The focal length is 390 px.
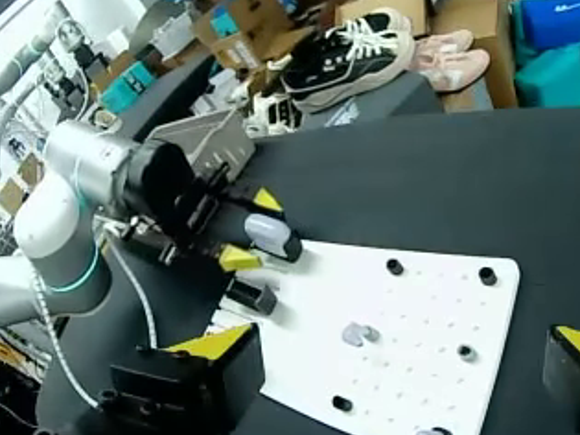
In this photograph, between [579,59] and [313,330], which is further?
[579,59]

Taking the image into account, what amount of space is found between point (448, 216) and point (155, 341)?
39.0 cm

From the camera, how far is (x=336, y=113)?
0.81 metres

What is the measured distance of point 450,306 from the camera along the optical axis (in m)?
0.27

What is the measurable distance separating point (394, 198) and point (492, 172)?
0.333 feet

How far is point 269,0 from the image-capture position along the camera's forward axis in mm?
2681

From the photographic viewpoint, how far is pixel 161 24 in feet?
12.70

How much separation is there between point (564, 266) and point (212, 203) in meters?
0.35

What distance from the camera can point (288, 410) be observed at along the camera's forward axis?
0.30m

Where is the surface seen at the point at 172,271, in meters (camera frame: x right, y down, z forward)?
(-0.178, 0.080, 0.557)

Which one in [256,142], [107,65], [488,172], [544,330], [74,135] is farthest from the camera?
[107,65]

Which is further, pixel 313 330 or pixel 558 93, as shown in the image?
pixel 558 93

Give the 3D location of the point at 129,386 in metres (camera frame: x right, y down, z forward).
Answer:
(-0.039, 0.037, 0.078)

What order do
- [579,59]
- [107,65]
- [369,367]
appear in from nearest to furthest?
[369,367]
[579,59]
[107,65]

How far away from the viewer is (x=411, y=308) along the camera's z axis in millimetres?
285

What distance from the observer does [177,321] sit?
0.48m

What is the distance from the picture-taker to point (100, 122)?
1715 mm

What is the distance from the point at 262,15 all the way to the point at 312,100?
2220 millimetres

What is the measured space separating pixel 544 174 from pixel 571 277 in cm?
10.7

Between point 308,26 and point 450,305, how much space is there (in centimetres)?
272.1

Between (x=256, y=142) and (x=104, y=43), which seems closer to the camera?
(x=256, y=142)

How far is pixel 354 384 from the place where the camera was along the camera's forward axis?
27.6 centimetres

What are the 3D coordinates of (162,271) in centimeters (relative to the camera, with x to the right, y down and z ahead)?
(-19.9, 8.3, 57.6)
